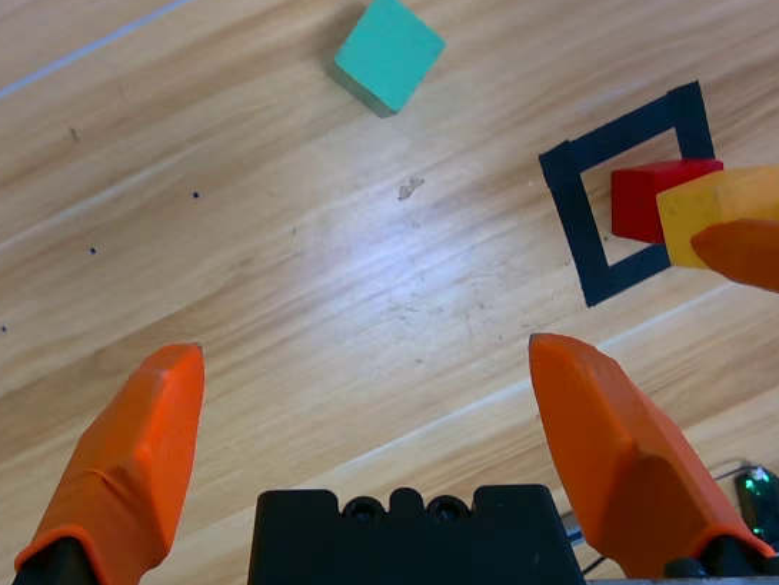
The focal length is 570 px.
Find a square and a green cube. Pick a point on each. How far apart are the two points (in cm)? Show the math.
Square: pixel (625, 193), depth ≈ 32.6 cm
Green cube: pixel (388, 53), depth ≈ 26.8 cm
Offset in the image plane ≈ 15.4 cm
Depth offset = 32.6 - 26.8 = 5.8 cm
Total distance = √(offset in the image plane² + depth offset²) = √(15.4² + 5.8²) = 16.5 cm
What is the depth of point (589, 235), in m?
0.346
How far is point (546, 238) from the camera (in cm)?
34.4
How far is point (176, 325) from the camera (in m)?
0.337
